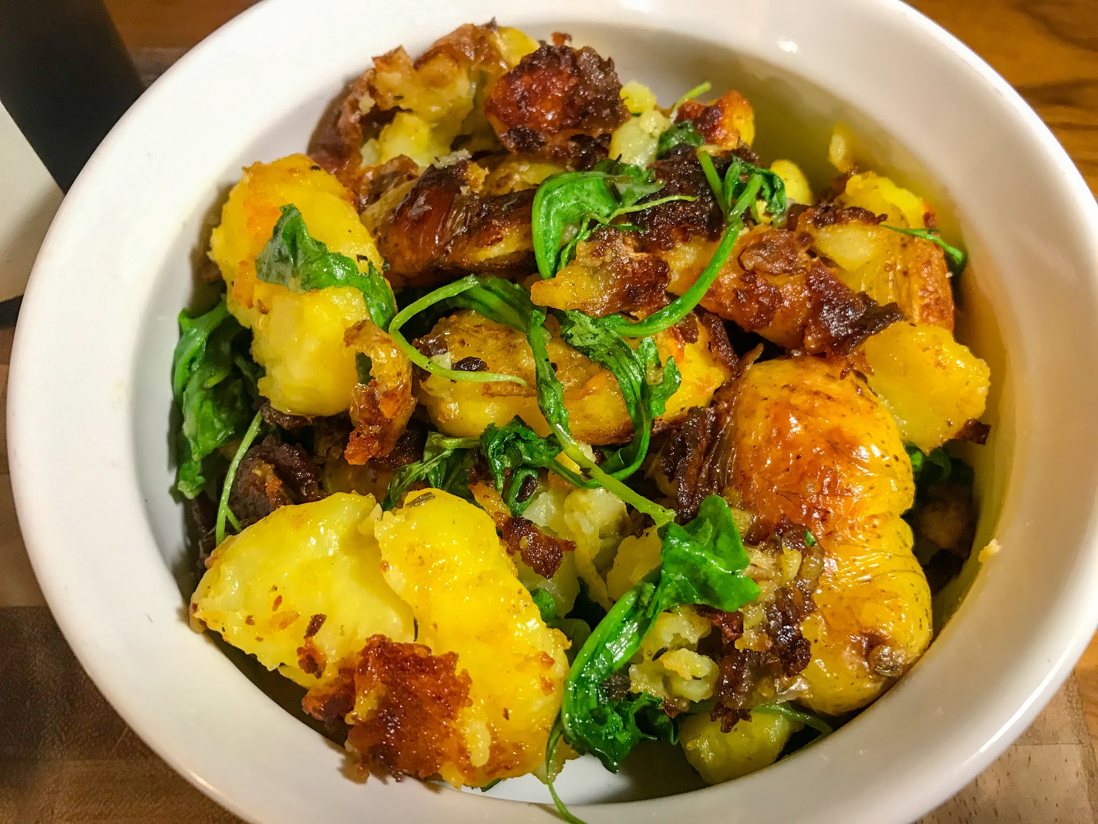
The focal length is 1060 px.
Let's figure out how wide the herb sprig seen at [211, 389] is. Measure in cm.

1.5cm.

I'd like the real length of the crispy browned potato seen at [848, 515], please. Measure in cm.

5.3cm.

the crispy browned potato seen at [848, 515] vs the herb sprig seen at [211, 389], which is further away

The herb sprig.

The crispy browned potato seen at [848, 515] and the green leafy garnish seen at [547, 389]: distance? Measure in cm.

5.1cm.

